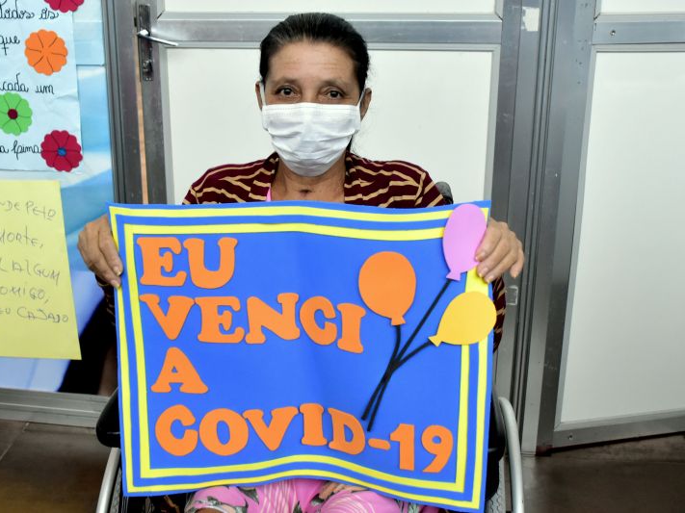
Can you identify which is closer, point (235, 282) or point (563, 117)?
point (235, 282)

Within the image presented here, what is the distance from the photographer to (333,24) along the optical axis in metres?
1.45

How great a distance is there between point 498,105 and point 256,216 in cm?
117

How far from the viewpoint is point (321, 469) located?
50.9 inches

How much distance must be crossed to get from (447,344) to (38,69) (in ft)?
5.46

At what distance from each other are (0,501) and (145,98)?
1.34 metres

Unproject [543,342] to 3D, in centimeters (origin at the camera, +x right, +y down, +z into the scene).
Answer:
(66, 28, 235)

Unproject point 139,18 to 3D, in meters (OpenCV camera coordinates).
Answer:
(-0.61, -0.71, 2.13)

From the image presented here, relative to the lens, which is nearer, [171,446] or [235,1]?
[171,446]

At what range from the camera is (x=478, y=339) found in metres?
1.17

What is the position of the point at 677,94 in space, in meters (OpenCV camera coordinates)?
(1.01, -0.49, 2.17)

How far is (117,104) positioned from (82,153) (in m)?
0.20

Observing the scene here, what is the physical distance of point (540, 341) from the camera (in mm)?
2349

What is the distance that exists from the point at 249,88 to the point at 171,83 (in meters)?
0.24

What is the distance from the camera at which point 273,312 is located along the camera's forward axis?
4.02ft

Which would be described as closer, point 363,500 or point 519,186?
point 363,500

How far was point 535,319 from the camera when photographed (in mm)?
2325

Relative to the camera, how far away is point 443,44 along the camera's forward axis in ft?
6.82

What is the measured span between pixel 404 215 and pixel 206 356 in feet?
1.39

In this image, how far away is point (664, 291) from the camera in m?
2.37

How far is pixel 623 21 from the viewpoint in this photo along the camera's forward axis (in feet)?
6.72
